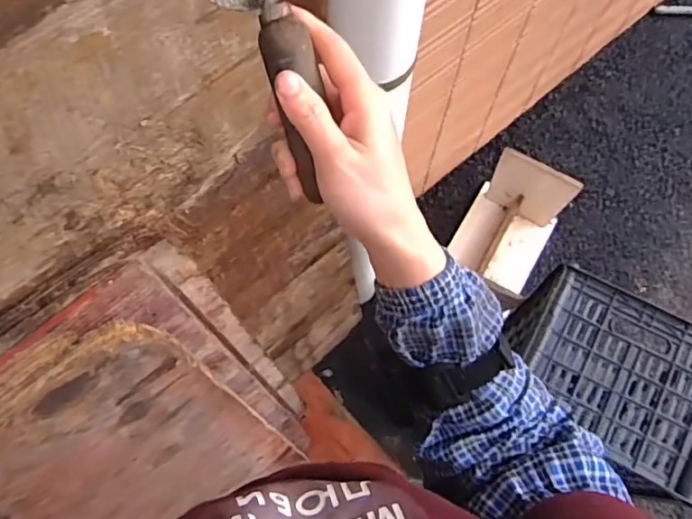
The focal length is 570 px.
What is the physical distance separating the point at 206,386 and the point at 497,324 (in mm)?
504

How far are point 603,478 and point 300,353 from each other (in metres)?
0.950

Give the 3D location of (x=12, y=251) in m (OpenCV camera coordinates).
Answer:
(-0.320, -0.008, 0.541)

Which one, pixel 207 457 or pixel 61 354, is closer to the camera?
pixel 61 354

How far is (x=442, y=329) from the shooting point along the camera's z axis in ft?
1.170

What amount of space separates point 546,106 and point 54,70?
1509mm

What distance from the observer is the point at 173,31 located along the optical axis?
0.492 m

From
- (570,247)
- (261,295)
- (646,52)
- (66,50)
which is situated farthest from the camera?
(646,52)

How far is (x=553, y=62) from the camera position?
153.2cm

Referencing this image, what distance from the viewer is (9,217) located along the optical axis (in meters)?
0.514

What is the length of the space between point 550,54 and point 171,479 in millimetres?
1307

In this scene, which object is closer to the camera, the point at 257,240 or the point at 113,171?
the point at 113,171

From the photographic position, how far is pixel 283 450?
111.0 cm

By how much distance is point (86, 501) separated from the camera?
0.755 m

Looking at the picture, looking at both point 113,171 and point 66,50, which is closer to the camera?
point 66,50

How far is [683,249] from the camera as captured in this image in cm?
154.2

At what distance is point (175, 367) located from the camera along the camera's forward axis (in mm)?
687

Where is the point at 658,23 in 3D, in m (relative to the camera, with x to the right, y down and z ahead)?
(0.976, -0.737, 1.786)

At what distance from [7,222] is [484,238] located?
1.191 m

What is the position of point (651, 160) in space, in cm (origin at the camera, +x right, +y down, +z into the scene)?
(87.0, -28.3, 163.3)

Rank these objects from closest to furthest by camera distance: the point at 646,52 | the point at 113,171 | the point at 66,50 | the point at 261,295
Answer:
the point at 66,50, the point at 113,171, the point at 261,295, the point at 646,52

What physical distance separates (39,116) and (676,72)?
72.89 inches

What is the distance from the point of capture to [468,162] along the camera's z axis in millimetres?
1594
